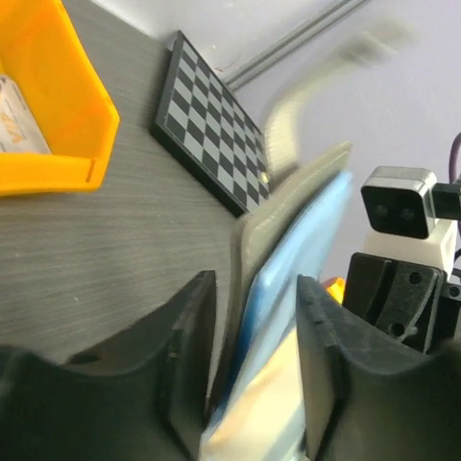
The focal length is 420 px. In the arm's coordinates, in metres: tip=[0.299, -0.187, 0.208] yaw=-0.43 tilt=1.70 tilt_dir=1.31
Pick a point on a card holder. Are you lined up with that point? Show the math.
Card holder: pixel (277, 226)
Where the gripper would land if lowered vertically: (252, 282)
Error right in the picture ~ -0.019 m (measured in the arm's xy plane; from this camera angle, the point appears right of the landing spot)
Error up in the picture ~ -0.005 m (measured in the arm's xy plane; from this camera angle, the point appears above the landing spot)
Picture right, in the arm's axes = (cos(yaw), sin(yaw)) = (cos(-0.43), sin(-0.43)) = (0.909, -0.417)
Picture up, in the arm's axes = (-sin(yaw), cos(yaw)) = (0.417, 0.909)
Move = error right * picture right + error up * picture up = -0.019 * (0.909, -0.417) + (-0.005) * (0.417, 0.909) = (-0.019, 0.003) m
New position = tip + move = (0.299, -0.187) + (-0.019, 0.003) = (0.280, -0.184) m
Distance to move = sqrt((-0.019)**2 + 0.003**2) = 0.019 m
Lined up (within 0.02 m)? 0.019 < 0.02, so yes
